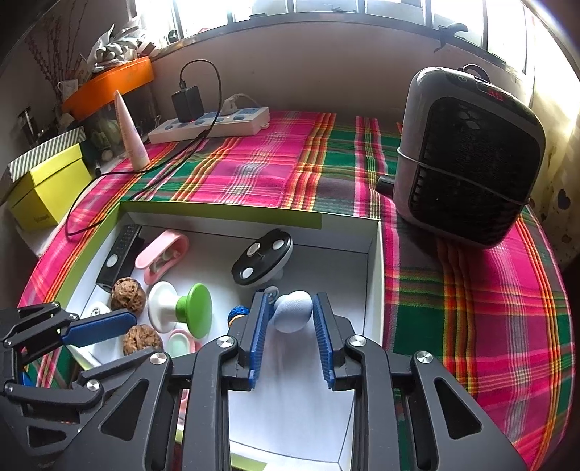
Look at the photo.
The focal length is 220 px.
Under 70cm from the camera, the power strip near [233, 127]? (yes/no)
Yes.
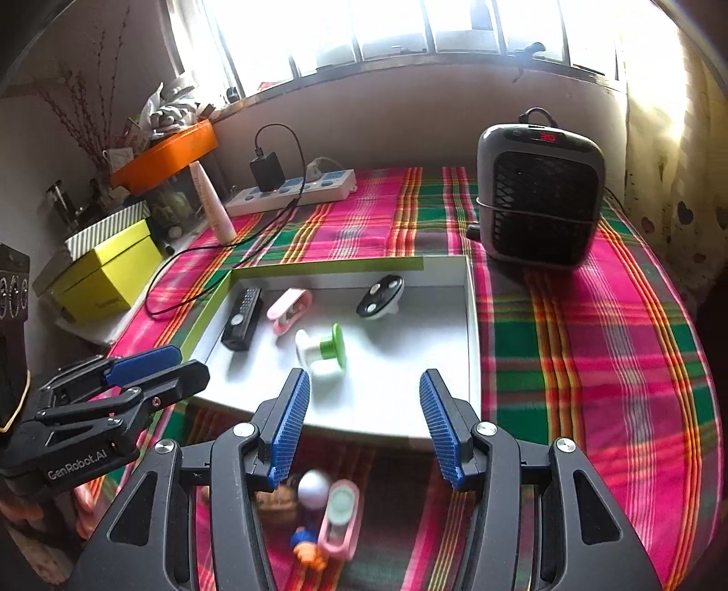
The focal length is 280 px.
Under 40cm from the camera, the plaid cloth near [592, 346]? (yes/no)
Yes.
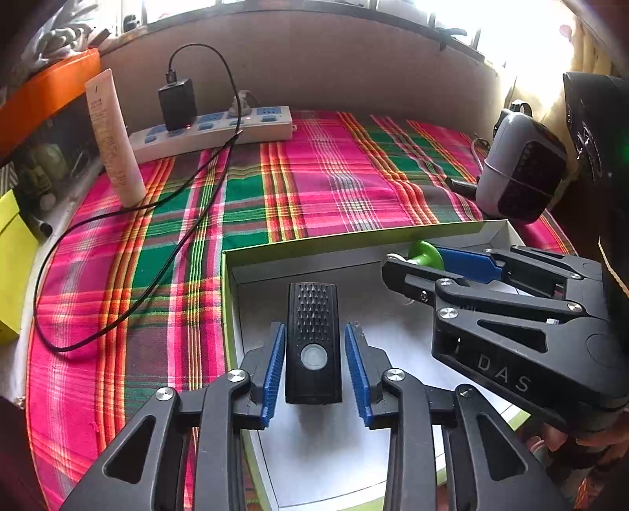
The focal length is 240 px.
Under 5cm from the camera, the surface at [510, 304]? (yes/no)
No.
